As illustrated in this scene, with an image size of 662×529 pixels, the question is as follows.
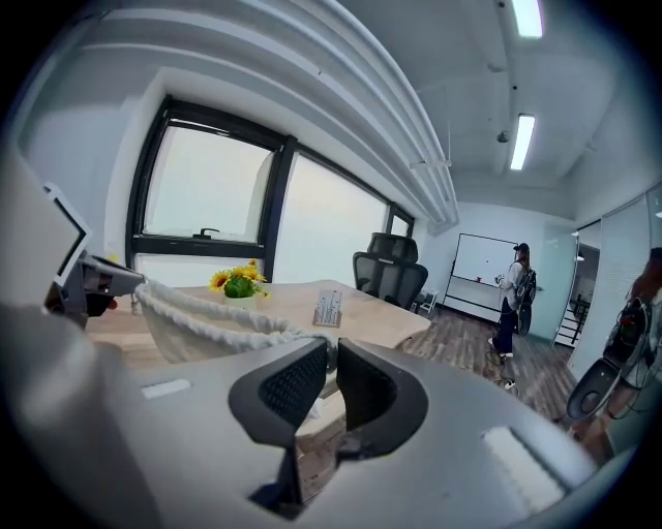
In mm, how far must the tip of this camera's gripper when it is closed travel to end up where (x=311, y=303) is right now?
649

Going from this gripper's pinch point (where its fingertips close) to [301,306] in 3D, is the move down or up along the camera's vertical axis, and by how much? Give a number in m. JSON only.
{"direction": "down", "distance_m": 0.148}

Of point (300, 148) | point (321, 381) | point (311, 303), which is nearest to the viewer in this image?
point (321, 381)

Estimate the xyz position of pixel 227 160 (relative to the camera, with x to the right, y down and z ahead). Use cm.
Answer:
(-69.7, -66.6, 80.2)

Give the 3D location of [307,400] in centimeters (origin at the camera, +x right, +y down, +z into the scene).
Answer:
(-1.6, 8.7, 7.8)

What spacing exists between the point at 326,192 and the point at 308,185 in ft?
0.660

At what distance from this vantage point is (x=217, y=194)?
83.3 centimetres

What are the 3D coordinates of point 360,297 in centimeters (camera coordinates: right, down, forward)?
(16.9, 22.0, 94.5)

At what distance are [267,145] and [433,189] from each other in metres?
1.986

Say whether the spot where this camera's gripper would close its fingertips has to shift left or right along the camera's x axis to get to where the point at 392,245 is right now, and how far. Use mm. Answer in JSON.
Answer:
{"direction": "right", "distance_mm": 366}

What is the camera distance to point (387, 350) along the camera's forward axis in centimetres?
8.3

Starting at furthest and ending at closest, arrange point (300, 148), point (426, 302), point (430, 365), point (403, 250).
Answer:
point (426, 302), point (300, 148), point (403, 250), point (430, 365)

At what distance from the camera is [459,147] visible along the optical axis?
1907 mm

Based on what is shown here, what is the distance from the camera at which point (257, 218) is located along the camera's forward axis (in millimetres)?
1051

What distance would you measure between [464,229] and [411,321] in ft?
10.120

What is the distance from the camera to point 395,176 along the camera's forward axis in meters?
1.551

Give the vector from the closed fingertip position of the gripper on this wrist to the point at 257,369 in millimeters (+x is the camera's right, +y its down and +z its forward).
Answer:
(-29, -3, -46)

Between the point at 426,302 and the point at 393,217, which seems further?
the point at 426,302

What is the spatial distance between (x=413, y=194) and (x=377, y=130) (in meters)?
1.175

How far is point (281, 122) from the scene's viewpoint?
796mm

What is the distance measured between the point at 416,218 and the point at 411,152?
1728 mm

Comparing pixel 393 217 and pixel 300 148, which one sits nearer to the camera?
pixel 300 148

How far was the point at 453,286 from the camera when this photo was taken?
2655 millimetres

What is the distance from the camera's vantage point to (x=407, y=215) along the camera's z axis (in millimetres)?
2466

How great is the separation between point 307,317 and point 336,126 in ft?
4.088

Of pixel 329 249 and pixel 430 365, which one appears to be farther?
pixel 329 249

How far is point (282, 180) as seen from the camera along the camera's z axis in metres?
1.008
